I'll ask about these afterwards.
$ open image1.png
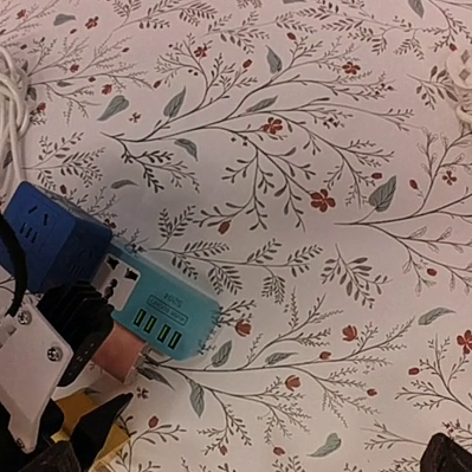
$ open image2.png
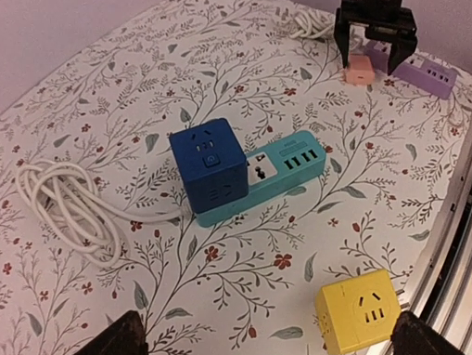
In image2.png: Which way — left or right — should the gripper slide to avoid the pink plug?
left

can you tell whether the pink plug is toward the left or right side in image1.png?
left

